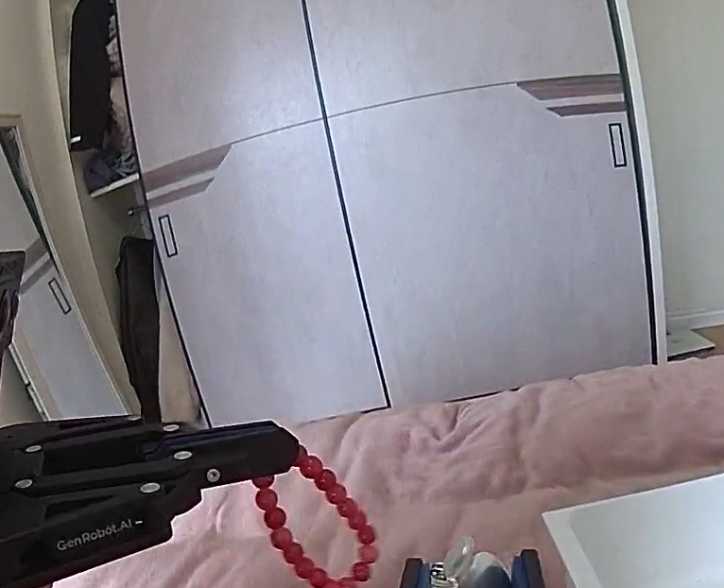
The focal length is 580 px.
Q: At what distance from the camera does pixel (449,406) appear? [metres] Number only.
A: 0.68
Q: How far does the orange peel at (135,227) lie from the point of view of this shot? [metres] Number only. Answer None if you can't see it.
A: None
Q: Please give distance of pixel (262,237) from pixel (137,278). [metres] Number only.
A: 0.49
